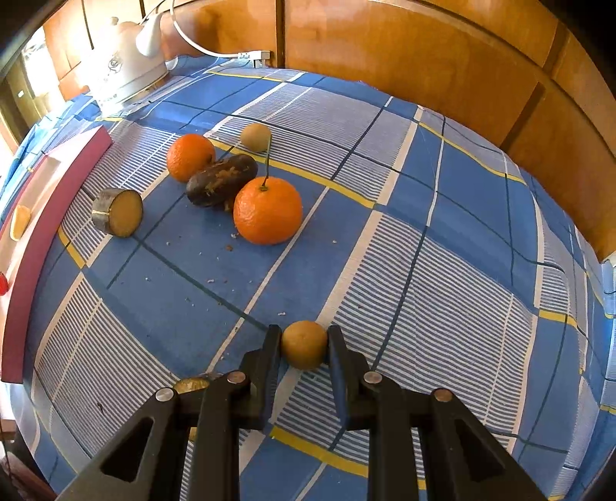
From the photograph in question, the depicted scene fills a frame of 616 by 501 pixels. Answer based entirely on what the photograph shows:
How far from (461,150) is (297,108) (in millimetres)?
192

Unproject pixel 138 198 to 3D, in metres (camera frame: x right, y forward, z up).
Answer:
(-0.120, 0.136, 0.051)

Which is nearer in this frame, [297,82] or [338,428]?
[338,428]

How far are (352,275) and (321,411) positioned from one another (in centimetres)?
7.9

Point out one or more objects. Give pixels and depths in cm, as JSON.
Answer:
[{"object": "blue checked cloth", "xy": [443, 289], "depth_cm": 13.7}, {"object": "dark oblong fruit", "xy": [221, 185], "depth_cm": 12.7}, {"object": "small tan round fruit", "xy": [304, 344], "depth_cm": 10.7}]

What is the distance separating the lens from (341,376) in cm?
8.2

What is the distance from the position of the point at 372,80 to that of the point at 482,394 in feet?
1.296

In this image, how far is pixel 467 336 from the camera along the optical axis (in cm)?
12.4

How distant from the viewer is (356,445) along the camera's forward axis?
9.7cm

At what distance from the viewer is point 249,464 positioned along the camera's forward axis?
0.294 ft

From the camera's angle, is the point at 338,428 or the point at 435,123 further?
the point at 435,123

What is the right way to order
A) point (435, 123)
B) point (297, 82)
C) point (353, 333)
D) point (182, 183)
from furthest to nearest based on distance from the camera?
point (297, 82) → point (435, 123) → point (182, 183) → point (353, 333)

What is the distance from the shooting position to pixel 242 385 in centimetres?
7.3

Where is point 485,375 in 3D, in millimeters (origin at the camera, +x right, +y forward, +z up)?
(123, 112, -72)

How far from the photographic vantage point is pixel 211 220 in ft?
0.494

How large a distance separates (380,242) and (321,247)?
4.0 cm

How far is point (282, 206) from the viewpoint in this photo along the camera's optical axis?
0.403 feet

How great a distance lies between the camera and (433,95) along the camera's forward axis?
0.758ft
